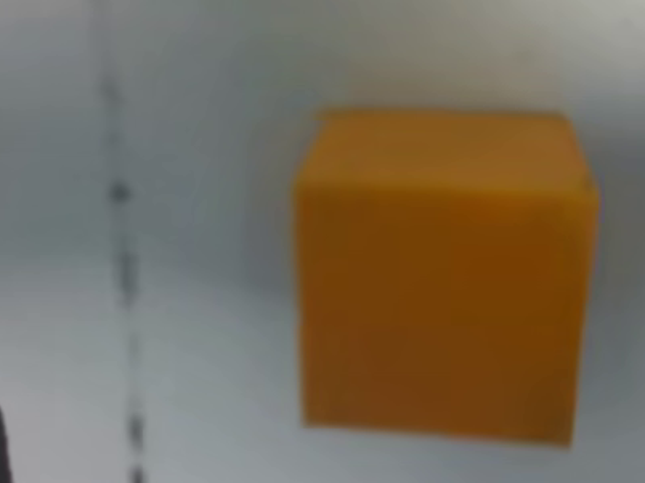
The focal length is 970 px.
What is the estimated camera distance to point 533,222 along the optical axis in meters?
0.148

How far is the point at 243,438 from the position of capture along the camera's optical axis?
0.218 meters

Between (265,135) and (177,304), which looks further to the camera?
(177,304)

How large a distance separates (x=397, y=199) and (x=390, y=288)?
0.61 inches

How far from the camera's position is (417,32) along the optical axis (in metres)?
0.170

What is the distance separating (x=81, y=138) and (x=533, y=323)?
94 millimetres

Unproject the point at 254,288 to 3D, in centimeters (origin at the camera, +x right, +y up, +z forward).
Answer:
(-1.4, -0.9, 20.0)

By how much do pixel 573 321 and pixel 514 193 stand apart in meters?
0.024

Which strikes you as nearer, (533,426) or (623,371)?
(533,426)

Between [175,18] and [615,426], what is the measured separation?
0.119 metres

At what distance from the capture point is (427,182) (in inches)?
5.89

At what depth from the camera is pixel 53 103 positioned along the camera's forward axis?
0.188 metres

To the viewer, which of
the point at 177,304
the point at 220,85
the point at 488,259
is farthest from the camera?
the point at 177,304

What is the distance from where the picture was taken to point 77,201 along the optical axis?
0.197 m

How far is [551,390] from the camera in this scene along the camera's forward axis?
0.160 metres

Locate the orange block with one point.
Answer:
[443,278]

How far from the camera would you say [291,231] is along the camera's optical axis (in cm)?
19.3

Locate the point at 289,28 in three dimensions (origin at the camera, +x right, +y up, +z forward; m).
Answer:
(-0.006, 0.038, 0.173)
